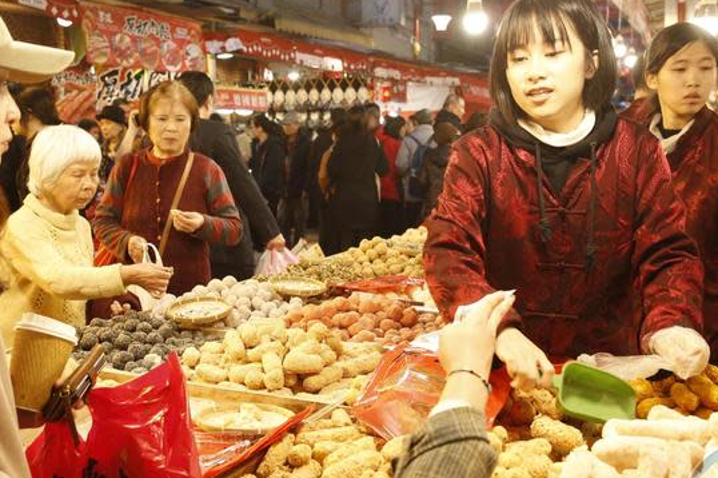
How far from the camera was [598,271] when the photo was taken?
234 cm

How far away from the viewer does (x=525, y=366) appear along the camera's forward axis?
1.67 m

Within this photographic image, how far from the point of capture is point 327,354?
283 cm

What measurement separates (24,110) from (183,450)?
5.18 meters

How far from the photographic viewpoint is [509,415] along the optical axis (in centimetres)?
210

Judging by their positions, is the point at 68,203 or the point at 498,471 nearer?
the point at 498,471

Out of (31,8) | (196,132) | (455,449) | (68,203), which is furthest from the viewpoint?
(31,8)

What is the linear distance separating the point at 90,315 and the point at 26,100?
2.66m

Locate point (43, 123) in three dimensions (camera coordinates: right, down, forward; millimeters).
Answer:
(-2601, -949, 5877)

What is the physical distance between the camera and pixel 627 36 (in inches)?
924

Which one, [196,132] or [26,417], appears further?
[196,132]

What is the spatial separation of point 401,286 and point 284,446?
235cm

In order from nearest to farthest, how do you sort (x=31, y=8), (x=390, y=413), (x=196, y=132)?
1. (x=390, y=413)
2. (x=196, y=132)
3. (x=31, y=8)

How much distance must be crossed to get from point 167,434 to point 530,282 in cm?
127

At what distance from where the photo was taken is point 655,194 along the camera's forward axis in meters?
2.31

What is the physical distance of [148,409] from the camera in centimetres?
169

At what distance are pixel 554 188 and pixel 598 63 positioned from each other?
413 mm

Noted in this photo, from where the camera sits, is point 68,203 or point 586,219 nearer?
point 586,219

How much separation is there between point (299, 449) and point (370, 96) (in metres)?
13.9

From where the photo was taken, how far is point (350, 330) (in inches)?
134

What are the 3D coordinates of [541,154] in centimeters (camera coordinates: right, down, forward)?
(58, -27, 235)

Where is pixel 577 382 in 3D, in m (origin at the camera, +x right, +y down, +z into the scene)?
(0.62, 0.41, 2.06)

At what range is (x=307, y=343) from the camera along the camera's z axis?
2.81 metres
